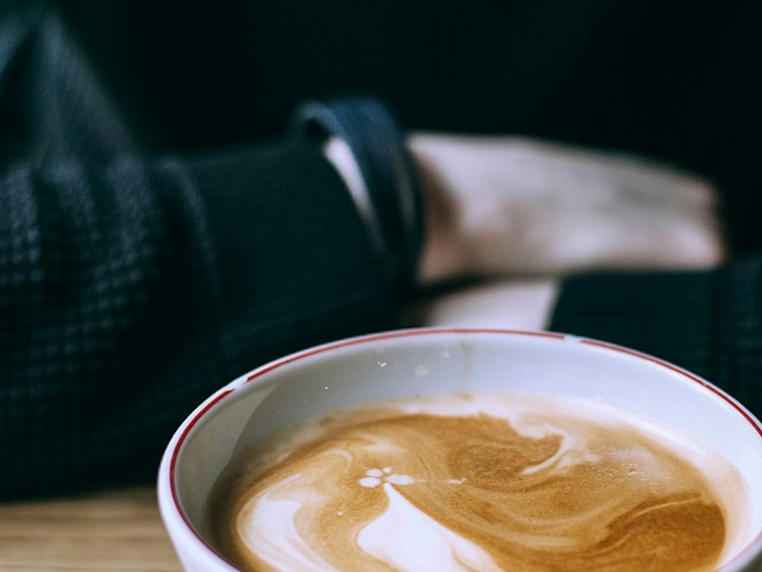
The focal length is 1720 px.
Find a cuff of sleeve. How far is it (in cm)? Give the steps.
Location: (284, 249)
Opposite edges: (242, 149), (321, 340)
Size in the image = sqrt((321 - 242)^2 + (340 - 149)^2) = 207 px
Physical size ≈ 7.2 cm
Distance = focal length * physical size / size in the image = 1720 * 7.2 / 207 = 59.8 cm
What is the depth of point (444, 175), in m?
0.696
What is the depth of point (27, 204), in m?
0.571
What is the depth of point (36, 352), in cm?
55.8
